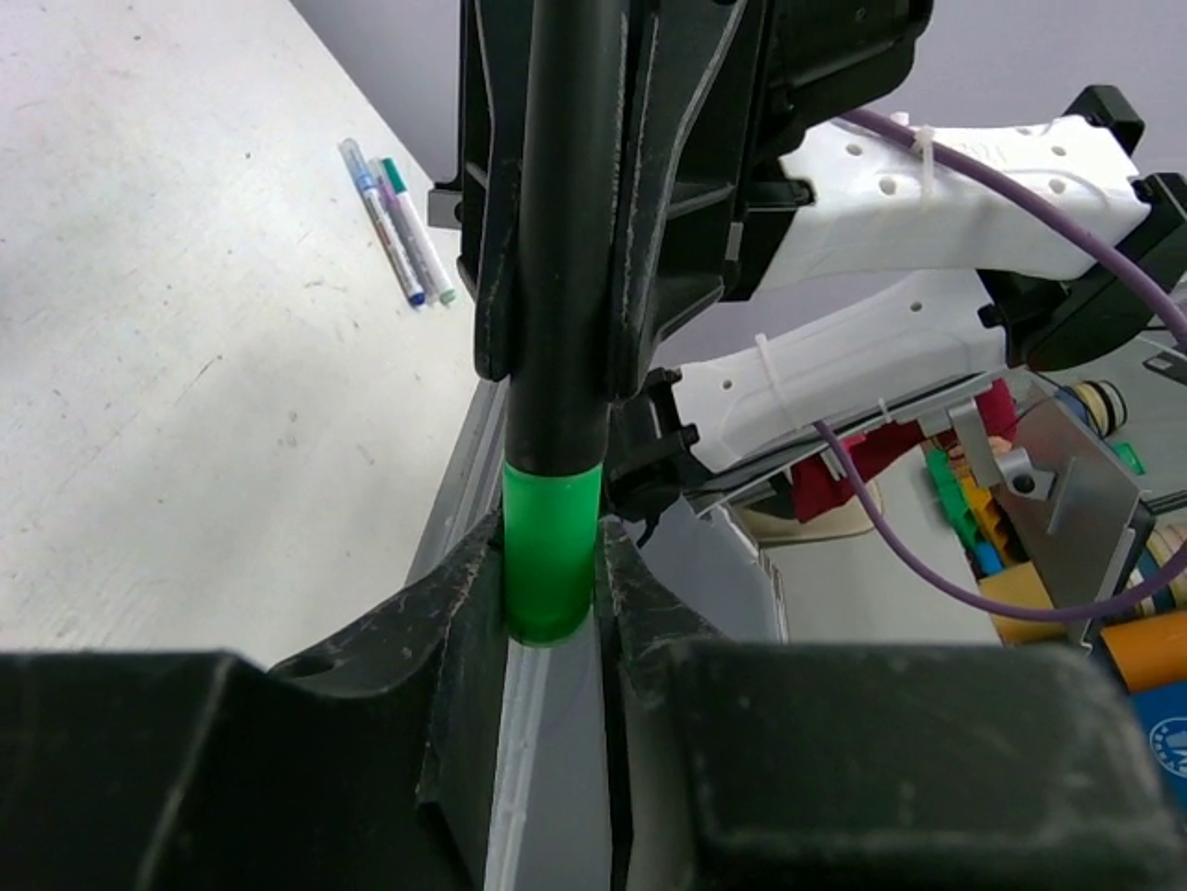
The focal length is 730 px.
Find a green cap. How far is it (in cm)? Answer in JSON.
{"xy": [549, 511], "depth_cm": 11.8}
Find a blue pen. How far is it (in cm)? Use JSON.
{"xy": [353, 156], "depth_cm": 54.5}
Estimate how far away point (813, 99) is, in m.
0.251
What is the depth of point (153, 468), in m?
0.318
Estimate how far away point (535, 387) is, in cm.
11.1
